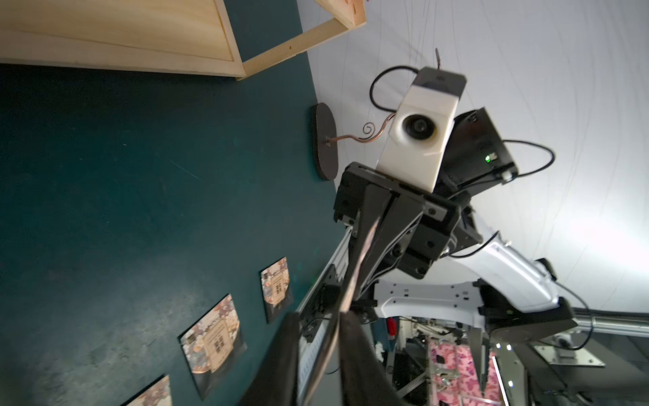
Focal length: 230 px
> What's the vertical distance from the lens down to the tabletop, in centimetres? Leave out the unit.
28.1
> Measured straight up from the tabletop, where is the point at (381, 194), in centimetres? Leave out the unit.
24.8
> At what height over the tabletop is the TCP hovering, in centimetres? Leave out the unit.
23.4
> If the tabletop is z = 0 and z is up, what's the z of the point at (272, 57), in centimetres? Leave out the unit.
8.5
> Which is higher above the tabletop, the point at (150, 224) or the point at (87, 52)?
point at (87, 52)
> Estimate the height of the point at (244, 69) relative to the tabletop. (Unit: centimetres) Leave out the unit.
2.5
